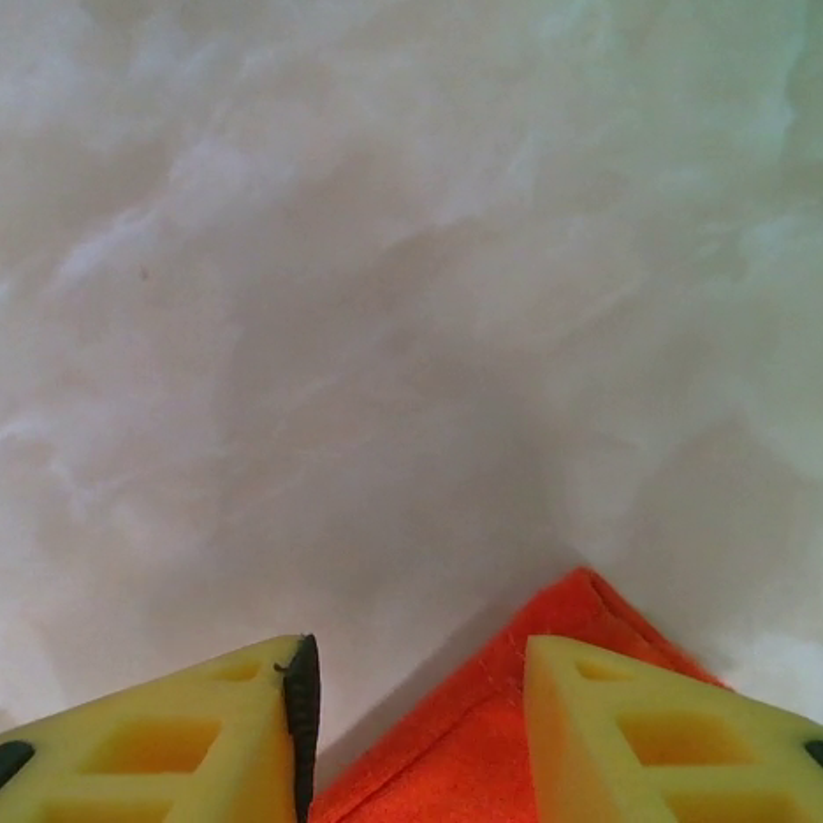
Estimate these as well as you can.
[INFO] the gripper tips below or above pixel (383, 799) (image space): above
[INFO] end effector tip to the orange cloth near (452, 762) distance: 21 mm
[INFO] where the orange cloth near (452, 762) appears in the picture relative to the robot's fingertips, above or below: below
